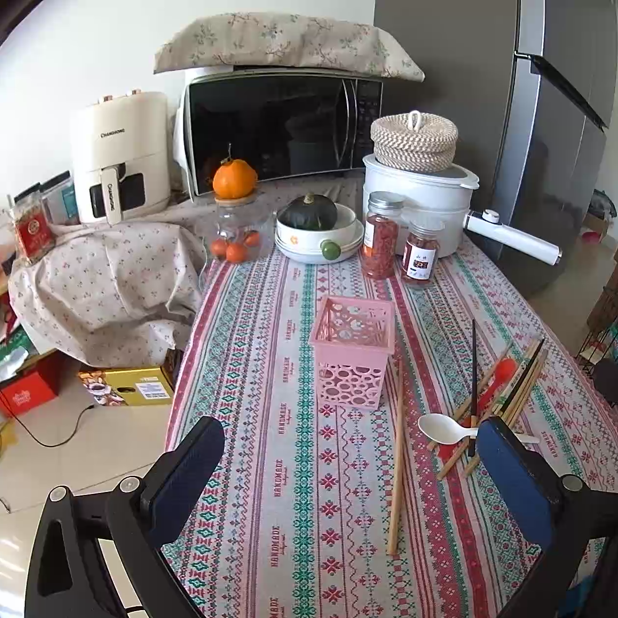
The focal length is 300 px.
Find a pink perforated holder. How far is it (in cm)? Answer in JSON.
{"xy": [357, 370], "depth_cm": 29.6}
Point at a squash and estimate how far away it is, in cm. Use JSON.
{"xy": [310, 212], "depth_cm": 51.3}
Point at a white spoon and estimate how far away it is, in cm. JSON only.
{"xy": [439, 427], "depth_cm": 30.4}
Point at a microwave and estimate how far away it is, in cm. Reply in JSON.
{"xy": [286, 121], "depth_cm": 52.3}
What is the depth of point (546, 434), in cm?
30.8
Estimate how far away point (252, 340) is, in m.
0.407
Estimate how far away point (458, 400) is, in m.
0.354
